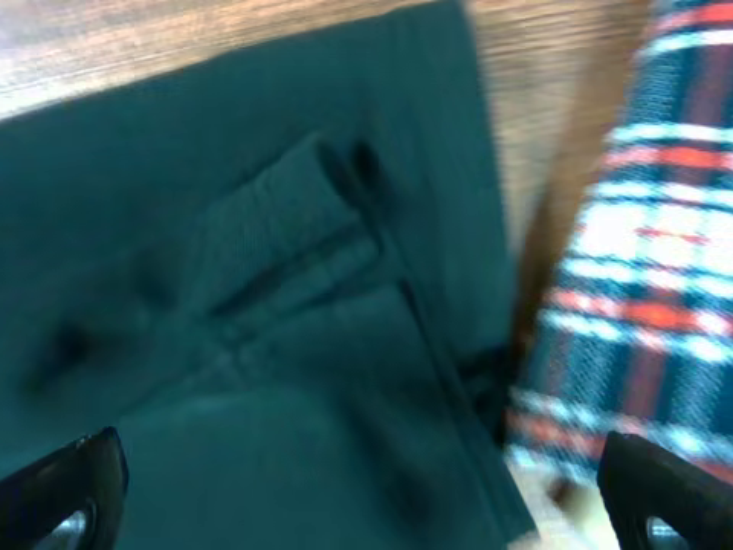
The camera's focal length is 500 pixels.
Please estimate the fingertips' distance from the dark fabric at x=200, y=258.
[A] 4.0 cm [B] 5.9 cm [C] 12.7 cm [D] 8.7 cm
[D]
Determine if the end effector, advanced 5 cm along its pointing direction, would still be short of the plaid shirt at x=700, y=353.
[A] Yes [B] No
[B]
Do you need to move left to be aligned with the plaid shirt?
[A] No [B] Yes
[A]
How much up-down offset separates the plaid shirt from the TCP's approach line in the tool frame (cm)?
up by 0.5 cm
